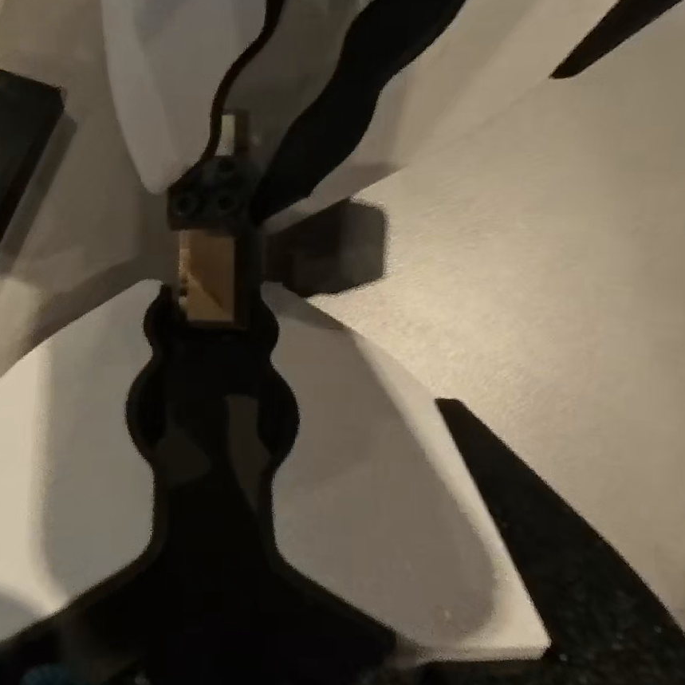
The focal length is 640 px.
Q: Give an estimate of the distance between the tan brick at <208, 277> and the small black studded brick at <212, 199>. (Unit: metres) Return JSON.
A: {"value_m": 0.016}
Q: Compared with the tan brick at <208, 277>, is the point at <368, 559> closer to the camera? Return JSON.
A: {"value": true}
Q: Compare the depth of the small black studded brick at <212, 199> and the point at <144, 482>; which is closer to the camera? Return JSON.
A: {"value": "point at <144, 482>"}
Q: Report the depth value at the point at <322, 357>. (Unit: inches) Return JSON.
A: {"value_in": 4.1}
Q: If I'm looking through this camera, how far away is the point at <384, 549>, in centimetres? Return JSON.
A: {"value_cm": 7.5}
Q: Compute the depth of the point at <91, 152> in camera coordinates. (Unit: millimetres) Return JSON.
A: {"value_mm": 146}
